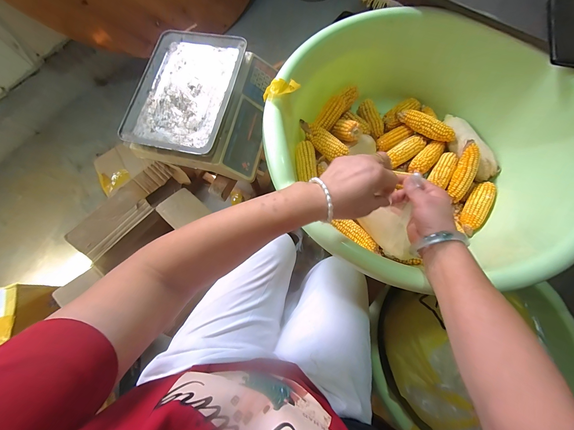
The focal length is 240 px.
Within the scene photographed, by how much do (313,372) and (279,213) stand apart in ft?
0.91

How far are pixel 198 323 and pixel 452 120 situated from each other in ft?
2.41

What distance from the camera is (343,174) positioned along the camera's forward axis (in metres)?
0.29

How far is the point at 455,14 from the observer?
487mm

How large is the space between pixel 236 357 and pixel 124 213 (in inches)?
20.88

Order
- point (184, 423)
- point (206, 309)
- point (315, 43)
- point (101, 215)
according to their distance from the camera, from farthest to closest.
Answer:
1. point (101, 215)
2. point (315, 43)
3. point (206, 309)
4. point (184, 423)

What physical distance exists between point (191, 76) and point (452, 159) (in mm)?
669

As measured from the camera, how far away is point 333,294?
453mm

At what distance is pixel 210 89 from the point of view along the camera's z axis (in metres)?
0.59

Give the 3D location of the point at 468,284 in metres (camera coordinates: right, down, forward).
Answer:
(0.209, 0.080, 0.278)

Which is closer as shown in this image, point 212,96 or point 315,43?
point 315,43

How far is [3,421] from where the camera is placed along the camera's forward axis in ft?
0.42

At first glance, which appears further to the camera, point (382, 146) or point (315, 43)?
point (382, 146)

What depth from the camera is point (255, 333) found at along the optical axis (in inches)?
16.58

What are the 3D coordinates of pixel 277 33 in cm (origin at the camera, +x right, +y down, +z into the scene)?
(-5.6, -103.3, 137.7)

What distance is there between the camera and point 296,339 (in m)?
0.42

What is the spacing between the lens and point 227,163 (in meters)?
0.58

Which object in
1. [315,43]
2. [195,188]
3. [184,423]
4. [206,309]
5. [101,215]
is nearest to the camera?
[184,423]

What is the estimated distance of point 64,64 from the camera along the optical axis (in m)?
1.09

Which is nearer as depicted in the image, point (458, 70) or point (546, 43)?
point (546, 43)

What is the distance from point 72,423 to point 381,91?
0.78 metres

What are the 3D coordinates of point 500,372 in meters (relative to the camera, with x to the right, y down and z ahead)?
(0.200, 0.148, 0.227)

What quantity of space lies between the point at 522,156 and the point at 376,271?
463 mm
